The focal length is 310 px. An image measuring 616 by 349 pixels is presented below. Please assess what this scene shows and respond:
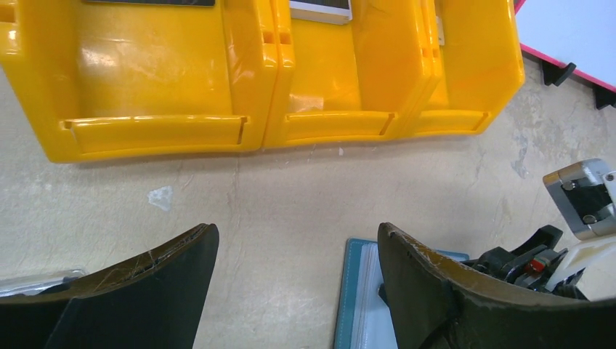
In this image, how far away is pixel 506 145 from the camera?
0.393 metres

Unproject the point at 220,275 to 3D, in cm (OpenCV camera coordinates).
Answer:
(-6.8, 7.3, 22.9)

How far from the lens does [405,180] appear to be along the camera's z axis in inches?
12.38

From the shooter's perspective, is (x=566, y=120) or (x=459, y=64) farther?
(x=566, y=120)

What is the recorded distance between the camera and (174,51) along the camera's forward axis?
0.223m

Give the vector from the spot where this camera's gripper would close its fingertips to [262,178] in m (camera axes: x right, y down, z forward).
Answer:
(-0.032, -0.024, 0.100)

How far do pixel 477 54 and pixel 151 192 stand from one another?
1.051 ft

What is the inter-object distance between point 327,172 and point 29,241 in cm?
20.8

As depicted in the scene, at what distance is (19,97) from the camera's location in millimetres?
137

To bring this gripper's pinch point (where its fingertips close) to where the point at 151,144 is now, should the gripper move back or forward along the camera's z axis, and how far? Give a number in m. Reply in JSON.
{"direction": "forward", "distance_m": 0.036}

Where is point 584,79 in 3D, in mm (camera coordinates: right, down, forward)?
(431, -155, 490)

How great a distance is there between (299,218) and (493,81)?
0.228 meters

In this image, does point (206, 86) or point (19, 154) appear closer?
point (19, 154)

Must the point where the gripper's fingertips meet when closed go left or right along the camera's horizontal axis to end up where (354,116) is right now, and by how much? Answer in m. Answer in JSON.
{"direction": "right", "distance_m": 0.040}

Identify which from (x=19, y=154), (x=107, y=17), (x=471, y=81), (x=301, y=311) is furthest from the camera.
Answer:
(x=471, y=81)

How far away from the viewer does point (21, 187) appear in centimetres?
18.2

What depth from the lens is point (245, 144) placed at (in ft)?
0.688

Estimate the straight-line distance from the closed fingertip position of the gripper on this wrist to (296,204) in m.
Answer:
0.112

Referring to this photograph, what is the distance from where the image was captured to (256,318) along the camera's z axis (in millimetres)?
240

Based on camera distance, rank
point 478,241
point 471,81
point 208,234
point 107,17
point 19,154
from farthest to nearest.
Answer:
point 478,241 > point 471,81 > point 107,17 > point 19,154 > point 208,234

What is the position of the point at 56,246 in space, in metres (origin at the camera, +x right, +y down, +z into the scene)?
(-0.156, 0.042, 0.188)

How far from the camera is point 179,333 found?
0.342ft

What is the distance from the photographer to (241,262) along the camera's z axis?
23.7 cm

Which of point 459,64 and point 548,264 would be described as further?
point 459,64

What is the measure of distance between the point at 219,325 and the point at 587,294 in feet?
1.739

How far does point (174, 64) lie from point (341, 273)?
0.701 ft

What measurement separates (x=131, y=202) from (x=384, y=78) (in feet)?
0.700
